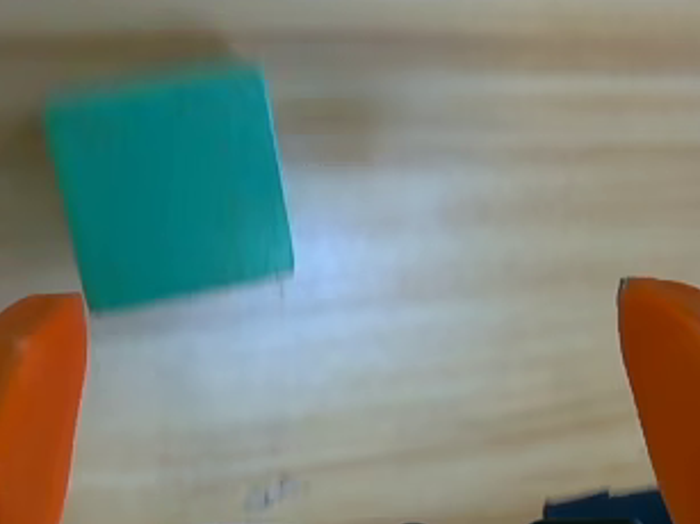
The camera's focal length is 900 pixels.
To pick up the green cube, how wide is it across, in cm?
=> Approximately 4.0 centimeters.
